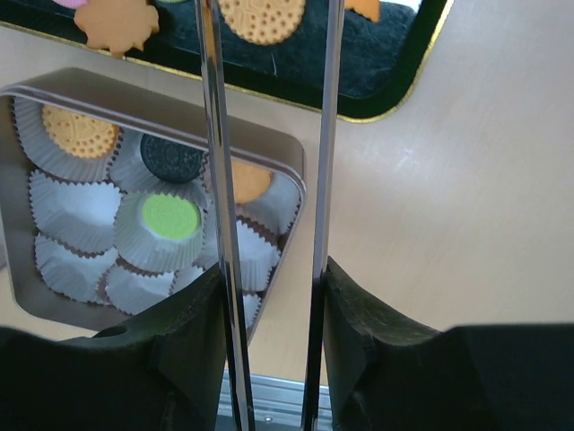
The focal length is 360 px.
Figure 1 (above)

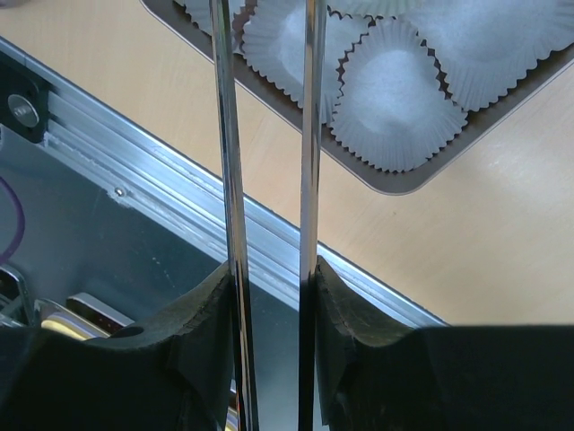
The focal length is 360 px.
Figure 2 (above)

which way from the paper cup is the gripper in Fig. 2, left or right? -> left
